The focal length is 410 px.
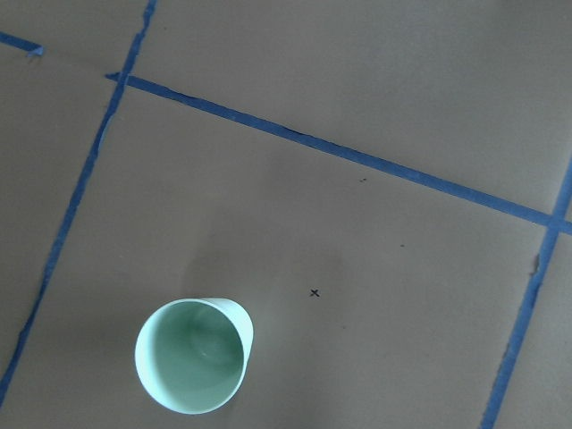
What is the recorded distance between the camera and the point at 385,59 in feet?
1.194

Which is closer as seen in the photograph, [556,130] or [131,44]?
[556,130]

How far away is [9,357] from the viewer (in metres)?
0.379

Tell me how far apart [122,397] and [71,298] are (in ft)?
0.330

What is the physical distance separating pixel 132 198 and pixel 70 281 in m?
0.095

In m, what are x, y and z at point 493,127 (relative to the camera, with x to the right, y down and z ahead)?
(0.175, -0.073, 0.350)

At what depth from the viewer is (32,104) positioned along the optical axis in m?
0.396

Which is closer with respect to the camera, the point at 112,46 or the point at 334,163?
the point at 334,163

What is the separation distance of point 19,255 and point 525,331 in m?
0.451

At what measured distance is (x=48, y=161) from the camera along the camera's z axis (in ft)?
1.280

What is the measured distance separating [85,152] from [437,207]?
323mm

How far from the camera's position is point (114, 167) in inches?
15.06

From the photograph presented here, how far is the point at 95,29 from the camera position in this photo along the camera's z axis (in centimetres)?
39.5

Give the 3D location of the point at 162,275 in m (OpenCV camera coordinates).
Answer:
(-0.112, 0.056, 0.370)

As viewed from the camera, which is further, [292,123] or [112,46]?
[112,46]

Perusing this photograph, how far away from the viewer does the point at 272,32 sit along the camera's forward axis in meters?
0.377

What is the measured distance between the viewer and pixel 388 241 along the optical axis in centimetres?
35.2

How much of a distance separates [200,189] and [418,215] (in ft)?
0.631

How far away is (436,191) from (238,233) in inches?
6.88

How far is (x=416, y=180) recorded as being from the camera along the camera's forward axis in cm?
35.3

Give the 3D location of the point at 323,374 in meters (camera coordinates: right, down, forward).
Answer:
(0.030, 0.137, 0.350)
